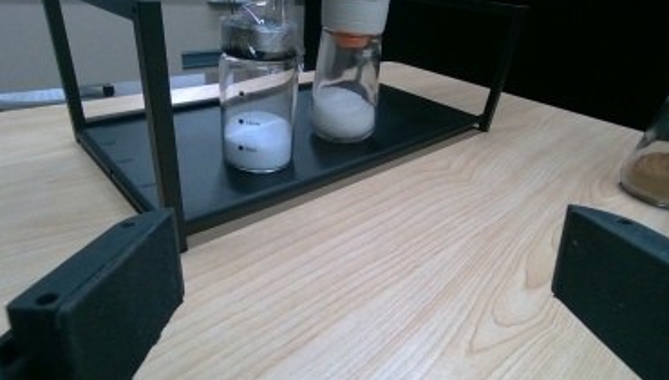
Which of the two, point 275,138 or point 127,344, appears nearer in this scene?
point 127,344

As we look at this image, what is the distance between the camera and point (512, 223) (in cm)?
35.5

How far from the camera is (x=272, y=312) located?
0.242 meters

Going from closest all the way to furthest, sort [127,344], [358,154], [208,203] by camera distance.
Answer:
[127,344]
[208,203]
[358,154]

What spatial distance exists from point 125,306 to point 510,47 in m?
0.519

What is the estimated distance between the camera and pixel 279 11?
0.321 m

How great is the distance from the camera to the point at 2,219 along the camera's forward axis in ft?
0.964

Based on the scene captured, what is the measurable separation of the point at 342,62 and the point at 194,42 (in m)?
1.547

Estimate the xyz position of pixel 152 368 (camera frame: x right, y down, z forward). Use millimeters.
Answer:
(-95, 93, 200)

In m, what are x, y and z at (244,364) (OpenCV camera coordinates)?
(-0.048, 0.094, 0.208)

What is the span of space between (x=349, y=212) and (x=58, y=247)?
0.734 feet

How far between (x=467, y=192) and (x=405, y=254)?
12.9 centimetres

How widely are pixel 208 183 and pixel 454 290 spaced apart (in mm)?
220

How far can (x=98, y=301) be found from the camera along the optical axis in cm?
6.5

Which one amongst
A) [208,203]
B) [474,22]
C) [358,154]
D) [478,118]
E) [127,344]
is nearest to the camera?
[127,344]

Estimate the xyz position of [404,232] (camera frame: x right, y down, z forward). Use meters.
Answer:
(0.058, 0.036, 0.329)

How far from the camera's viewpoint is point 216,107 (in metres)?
0.505

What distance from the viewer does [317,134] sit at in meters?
0.456

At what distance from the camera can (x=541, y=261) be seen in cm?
31.0

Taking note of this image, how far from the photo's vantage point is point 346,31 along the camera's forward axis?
386 millimetres

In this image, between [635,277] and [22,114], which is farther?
[22,114]

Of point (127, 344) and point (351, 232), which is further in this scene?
point (351, 232)

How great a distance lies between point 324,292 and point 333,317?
22mm
